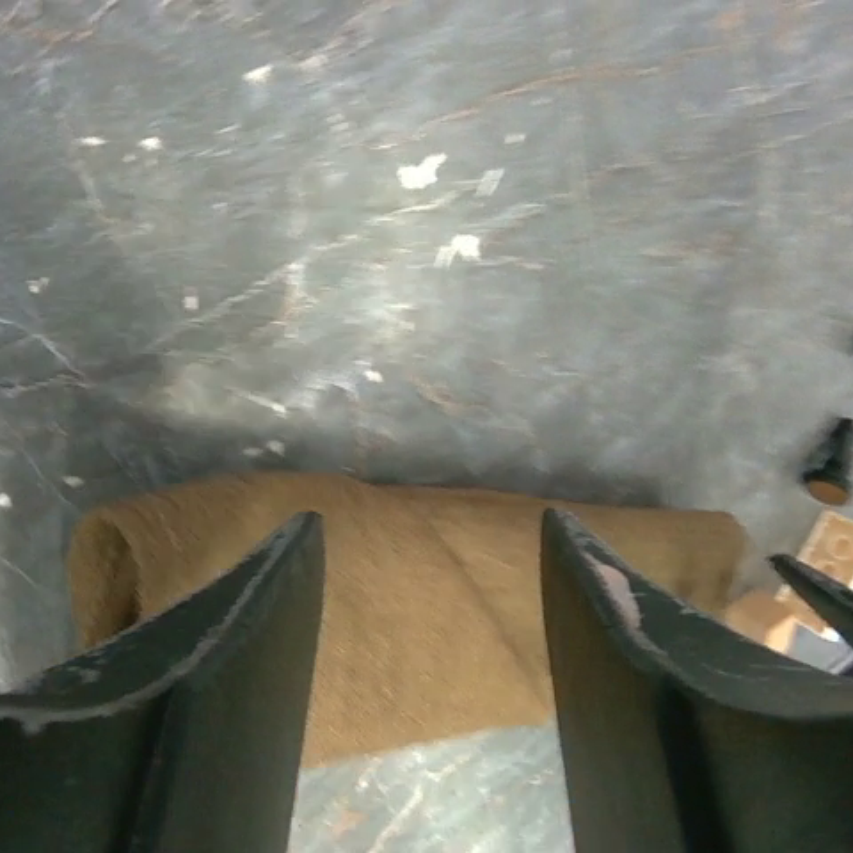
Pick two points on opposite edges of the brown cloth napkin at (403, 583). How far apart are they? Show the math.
Physical size ≈ 7.0 cm
Edges: (387, 748), (413, 488)
Size in pixels = sqrt((413 - 387)^2 + (748 - 488)^2) = 261 px
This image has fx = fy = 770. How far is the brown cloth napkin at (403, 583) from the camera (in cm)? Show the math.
Depth = focal length * physical size / size in pixels = 770 * 7.0 / 261 = 20.7 cm
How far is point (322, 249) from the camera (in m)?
0.178
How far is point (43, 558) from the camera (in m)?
0.165
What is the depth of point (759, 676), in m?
0.070
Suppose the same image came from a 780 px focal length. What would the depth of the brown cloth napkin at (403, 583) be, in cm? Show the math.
Depth = focal length * physical size / size in pixels = 780 * 7.0 / 261 = 20.9 cm
